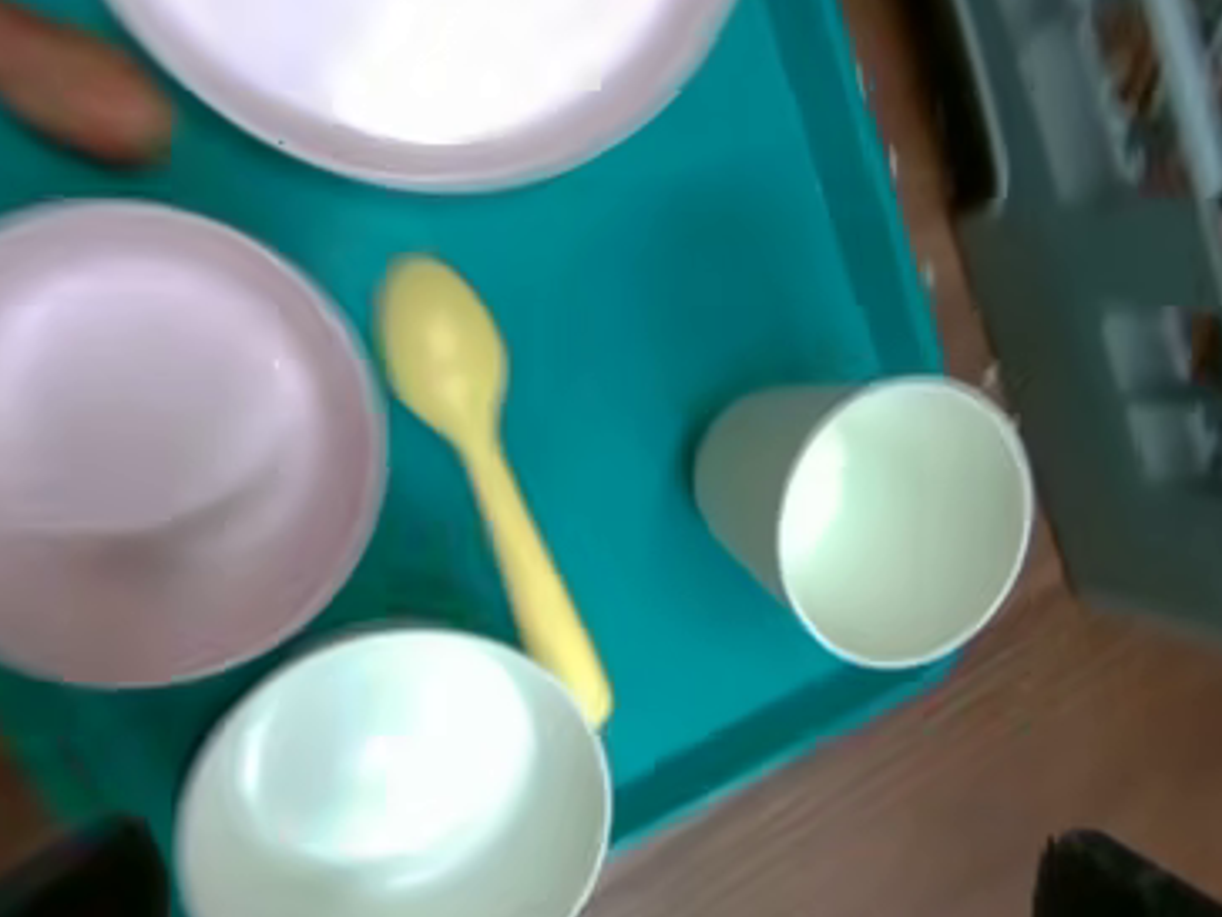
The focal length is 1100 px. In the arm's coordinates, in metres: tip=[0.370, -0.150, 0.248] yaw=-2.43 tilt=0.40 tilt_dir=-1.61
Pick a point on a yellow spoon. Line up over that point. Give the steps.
Yellow spoon: at (485, 465)
Where the gripper would land: (386, 489)
Error right in the picture ≈ 0.033 m
Error up in the picture ≈ -0.001 m
Picture right, in the arm's axes = (cos(yaw), sin(yaw)) = (cos(-2.43), sin(-2.43)) = (-0.757, -0.653)
Picture up, in the arm's axes = (-sin(yaw), cos(yaw)) = (0.653, -0.757)
Move = error right * picture right + error up * picture up = 0.033 * (-0.757, -0.653) + (-0.001) * (0.653, -0.757) = (-0.026, -0.021) m
Goal = tip + move = (0.370, -0.150) + (-0.026, -0.021) = (0.344, -0.171) m
Length of the move = sqrt((-0.026)^2 + (-0.021)^2) = 0.033 m
Lined up before moving (within 0.02 m)? 0.033 >= 0.02, so no
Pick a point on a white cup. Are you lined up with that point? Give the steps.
White cup: at (874, 515)
Where the gripper would land: (386, 489)
Error right in the picture ≈ 0.137 m
Error up in the picture ≈ -0.011 m
Picture right, in the arm's axes = (cos(yaw), sin(yaw)) = (cos(-2.43), sin(-2.43)) = (-0.757, -0.653)
Picture up, in the arm's axes = (-sin(yaw), cos(yaw)) = (0.653, -0.757)
Move = error right * picture right + error up * picture up = 0.137 * (-0.757, -0.653) + (-0.011) * (0.653, -0.757) = (-0.111, -0.081) m
Goal = tip + move = (0.370, -0.150) + (-0.111, -0.081) = (0.259, -0.231) m
Length of the move = sqrt((-0.111)^2 + (-0.081)^2) = 0.137 m
Lined up (within 0.02 m)? 0.137 >= 0.02, so no
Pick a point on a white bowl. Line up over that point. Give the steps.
White bowl: at (394, 817)
Where the gripper would land: (386, 489)
Error right in the picture ≈ 0.003 m
Error up in the picture ≈ -0.107 m
Picture right, in the arm's axes = (cos(yaw), sin(yaw)) = (cos(-2.43), sin(-2.43)) = (-0.757, -0.653)
Picture up, in the arm's axes = (-sin(yaw), cos(yaw)) = (0.653, -0.757)
Move = error right * picture right + error up * picture up = 0.003 * (-0.757, -0.653) + (-0.107) * (0.653, -0.757) = (-0.072, 0.079) m
Goal = tip + move = (0.370, -0.150) + (-0.072, 0.079) = (0.298, -0.071) m
Length of the move = sqrt((-0.072)^2 + 0.079^2) = 0.107 m
Lined up before moving (within 0.02 m)? 0.107 >= 0.02, so no
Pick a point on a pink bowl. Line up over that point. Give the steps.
Pink bowl: at (119, 428)
Where the gripper would land: (386, 489)
Error right in the picture ≈ -0.070 m
Error up in the picture ≈ 0.013 m
Picture right, in the arm's axes = (cos(yaw), sin(yaw)) = (cos(-2.43), sin(-2.43)) = (-0.757, -0.653)
Picture up, in the arm's axes = (-sin(yaw), cos(yaw)) = (0.653, -0.757)
Move = error right * picture right + error up * picture up = -0.070 * (-0.757, -0.653) + 0.013 * (0.653, -0.757) = (0.061, 0.036) m
Goal = tip + move = (0.370, -0.150) + (0.061, 0.036) = (0.431, -0.114) m
Length of the move = sqrt(0.061^2 + 0.036^2) = 0.071 m
Lined up before moving (within 0.02 m)? 0.071 >= 0.02, so no
